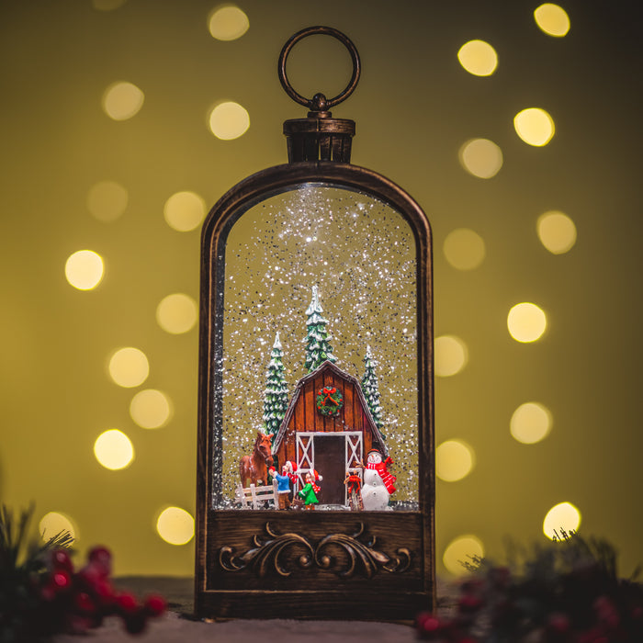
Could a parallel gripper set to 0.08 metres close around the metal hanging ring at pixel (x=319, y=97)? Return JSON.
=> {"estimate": true}
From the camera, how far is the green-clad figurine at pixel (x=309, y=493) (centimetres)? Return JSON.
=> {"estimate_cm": 46}
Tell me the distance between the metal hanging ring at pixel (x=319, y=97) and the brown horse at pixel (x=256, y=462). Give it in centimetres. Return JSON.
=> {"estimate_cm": 16}
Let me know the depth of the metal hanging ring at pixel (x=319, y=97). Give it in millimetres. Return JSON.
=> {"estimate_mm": 477}
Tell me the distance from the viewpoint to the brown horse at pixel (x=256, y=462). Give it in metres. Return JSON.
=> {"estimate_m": 0.47}
